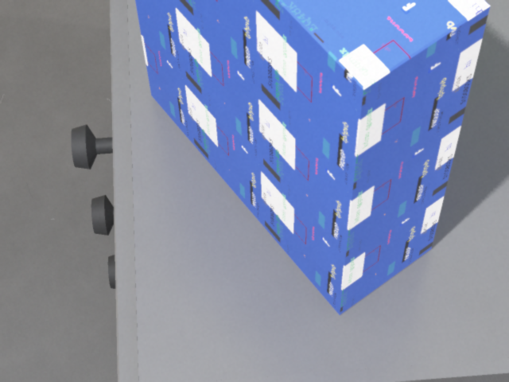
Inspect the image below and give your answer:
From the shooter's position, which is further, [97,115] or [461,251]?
[97,115]

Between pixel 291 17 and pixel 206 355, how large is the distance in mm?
224

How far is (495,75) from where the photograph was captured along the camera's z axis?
0.711 meters

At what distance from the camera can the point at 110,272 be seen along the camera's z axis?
0.895 metres

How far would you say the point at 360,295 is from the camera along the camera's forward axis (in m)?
0.637

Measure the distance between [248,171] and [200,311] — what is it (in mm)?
78

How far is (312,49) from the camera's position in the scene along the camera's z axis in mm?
472

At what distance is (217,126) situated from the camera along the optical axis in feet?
2.077

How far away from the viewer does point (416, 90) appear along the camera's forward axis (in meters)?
0.485

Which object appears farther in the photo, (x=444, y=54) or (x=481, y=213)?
(x=481, y=213)

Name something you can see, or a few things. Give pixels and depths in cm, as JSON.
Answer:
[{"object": "box", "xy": [323, 118], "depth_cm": 50.3}]

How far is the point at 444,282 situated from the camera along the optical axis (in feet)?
2.125

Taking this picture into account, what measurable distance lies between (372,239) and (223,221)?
112 mm

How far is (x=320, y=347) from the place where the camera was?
0.631 meters

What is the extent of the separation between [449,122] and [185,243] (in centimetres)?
18.6

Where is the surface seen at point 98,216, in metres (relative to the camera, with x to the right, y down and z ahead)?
(-0.104, 0.017, 0.815)

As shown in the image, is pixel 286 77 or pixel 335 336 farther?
pixel 335 336

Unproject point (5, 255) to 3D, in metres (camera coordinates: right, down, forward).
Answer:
(-0.198, 0.052, 0.970)
